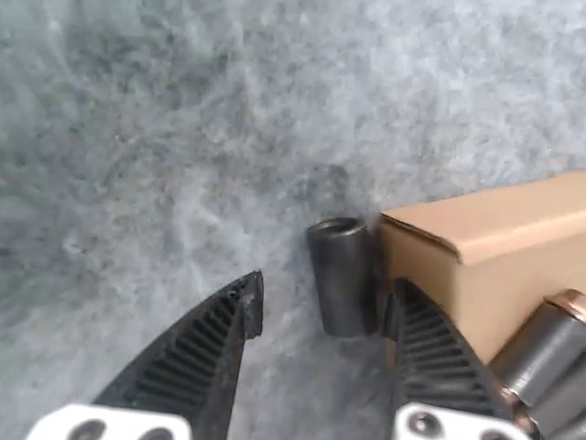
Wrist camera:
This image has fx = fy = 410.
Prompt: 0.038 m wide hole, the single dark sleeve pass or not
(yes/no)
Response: Yes

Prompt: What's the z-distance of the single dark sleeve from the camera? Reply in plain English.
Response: The distance between the lens and the single dark sleeve is 0.128 m.

